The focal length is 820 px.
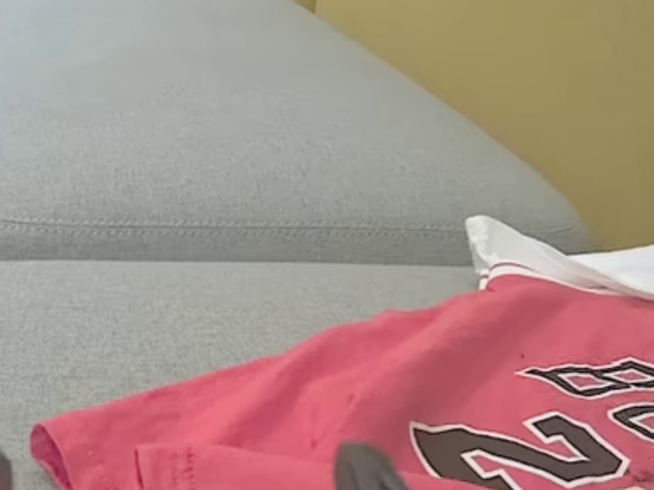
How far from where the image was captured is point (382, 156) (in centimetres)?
74.9

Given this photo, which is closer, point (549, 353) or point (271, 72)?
point (549, 353)

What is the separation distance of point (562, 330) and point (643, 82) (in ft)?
1.451

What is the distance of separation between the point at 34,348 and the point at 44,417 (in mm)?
54

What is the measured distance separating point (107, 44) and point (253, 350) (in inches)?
26.83

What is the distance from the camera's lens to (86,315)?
386 mm

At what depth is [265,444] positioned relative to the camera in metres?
0.298

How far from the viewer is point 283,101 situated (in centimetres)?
82.6

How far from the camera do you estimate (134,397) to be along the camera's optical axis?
11.62 inches

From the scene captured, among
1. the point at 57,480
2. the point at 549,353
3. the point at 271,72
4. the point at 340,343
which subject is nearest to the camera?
the point at 57,480

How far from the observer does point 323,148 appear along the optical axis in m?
0.738

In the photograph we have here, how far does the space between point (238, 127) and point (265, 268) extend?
0.291m

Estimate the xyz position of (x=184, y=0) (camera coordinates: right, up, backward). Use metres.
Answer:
(-0.216, 0.361, -1.286)

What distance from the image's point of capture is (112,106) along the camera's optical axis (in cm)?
75.6

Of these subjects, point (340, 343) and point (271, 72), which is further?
point (271, 72)

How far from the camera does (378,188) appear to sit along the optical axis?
2.307ft

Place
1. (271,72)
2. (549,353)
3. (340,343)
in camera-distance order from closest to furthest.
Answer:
(340,343)
(549,353)
(271,72)

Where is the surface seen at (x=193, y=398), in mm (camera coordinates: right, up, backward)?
(-51, -59, -312)

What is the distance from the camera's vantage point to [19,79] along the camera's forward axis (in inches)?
33.02

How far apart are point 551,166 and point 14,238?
0.553 meters

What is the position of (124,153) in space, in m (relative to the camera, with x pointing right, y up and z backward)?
(-0.165, 0.076, -0.675)

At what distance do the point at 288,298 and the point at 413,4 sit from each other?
89.7 cm
